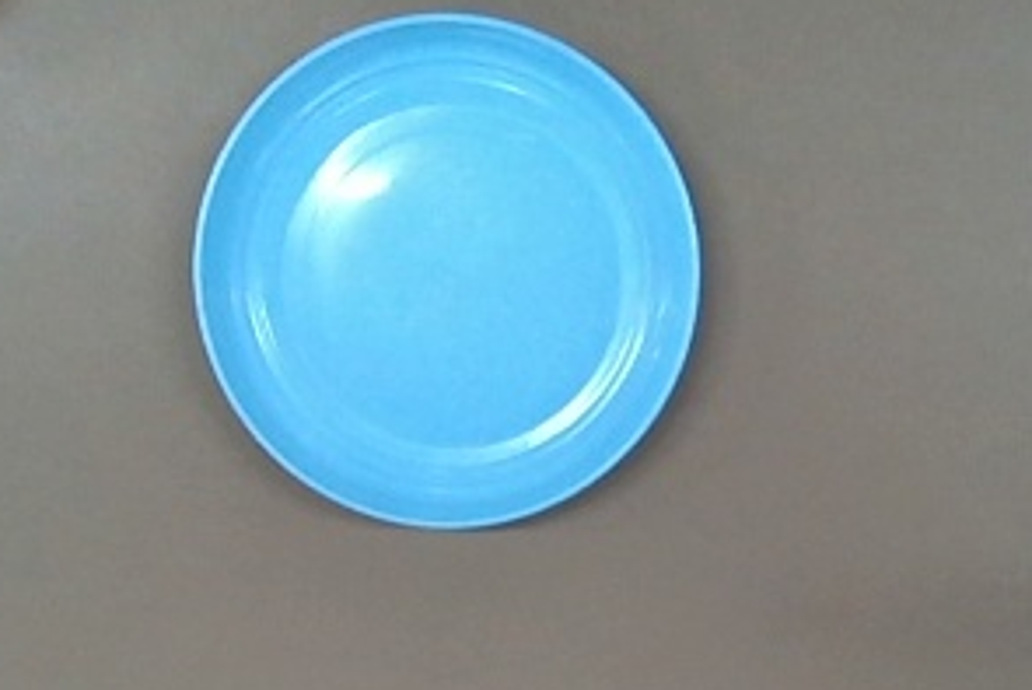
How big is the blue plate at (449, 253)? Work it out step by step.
Real span ≈ 20.1 cm
Edges: (447, 15), (447, 527)
Span in the image = 527 - 15 = 512 px
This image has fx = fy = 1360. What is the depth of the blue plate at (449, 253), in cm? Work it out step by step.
Distance from the camera = focal length × real span / span in the image = 1360 × 20.1 / 512 = 53.4 cm
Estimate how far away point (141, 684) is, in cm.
59.2
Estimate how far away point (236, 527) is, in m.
0.577
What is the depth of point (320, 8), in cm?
53.7
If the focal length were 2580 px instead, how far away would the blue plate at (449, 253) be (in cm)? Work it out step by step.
Distance from the camera = focal length × real span / span in the image = 2580 × 20.1 / 512 = 101.3 cm
